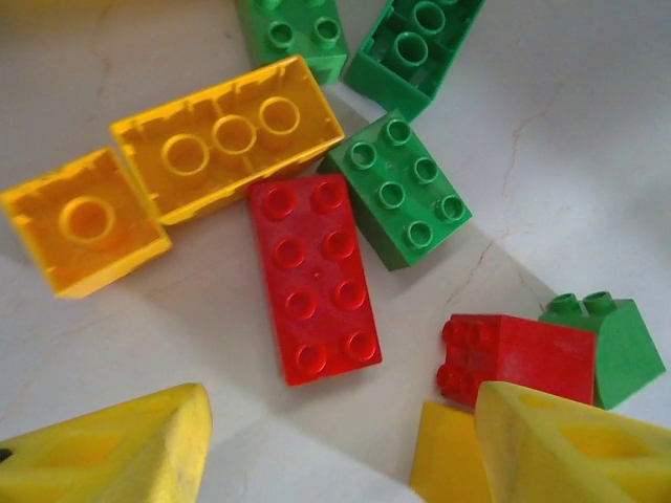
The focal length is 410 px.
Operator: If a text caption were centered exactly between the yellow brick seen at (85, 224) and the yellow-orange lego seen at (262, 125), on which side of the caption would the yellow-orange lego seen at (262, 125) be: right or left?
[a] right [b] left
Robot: a
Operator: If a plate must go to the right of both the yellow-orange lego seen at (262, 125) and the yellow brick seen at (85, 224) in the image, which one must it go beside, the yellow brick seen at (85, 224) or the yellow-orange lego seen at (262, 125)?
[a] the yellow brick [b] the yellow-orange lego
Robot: b
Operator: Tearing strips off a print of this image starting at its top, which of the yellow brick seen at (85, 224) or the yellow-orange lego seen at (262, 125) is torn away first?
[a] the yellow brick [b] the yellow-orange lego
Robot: b
